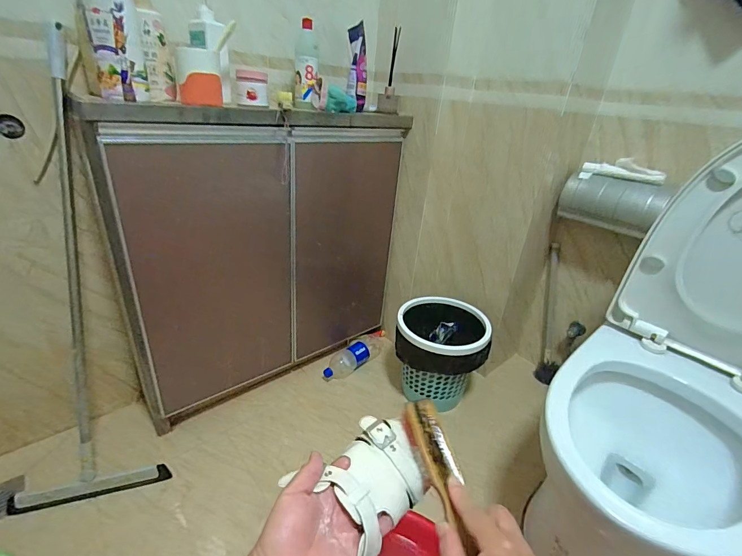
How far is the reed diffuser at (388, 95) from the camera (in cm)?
101.1
